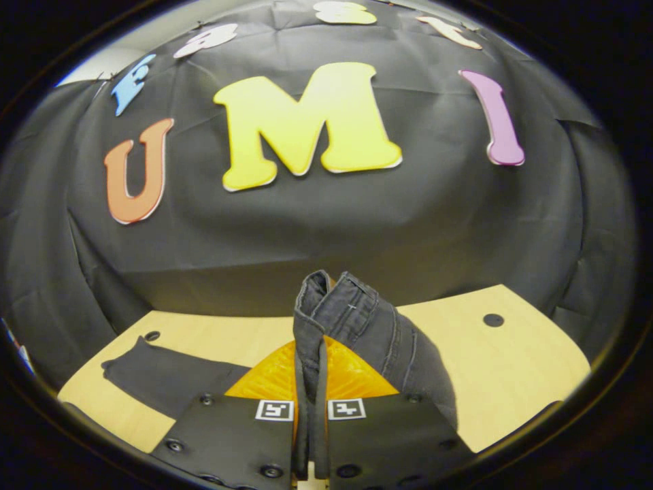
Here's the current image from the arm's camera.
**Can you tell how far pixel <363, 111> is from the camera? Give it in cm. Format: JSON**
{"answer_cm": 34.1}

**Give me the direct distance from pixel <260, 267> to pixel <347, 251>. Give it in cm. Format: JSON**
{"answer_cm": 18.4}

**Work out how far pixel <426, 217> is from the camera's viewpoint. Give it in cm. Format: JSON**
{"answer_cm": 39.2}

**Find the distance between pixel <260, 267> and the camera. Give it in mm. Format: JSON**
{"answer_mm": 436}

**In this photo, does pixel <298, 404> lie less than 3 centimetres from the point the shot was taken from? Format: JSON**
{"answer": false}

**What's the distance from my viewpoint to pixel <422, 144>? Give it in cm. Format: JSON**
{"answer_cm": 35.2}

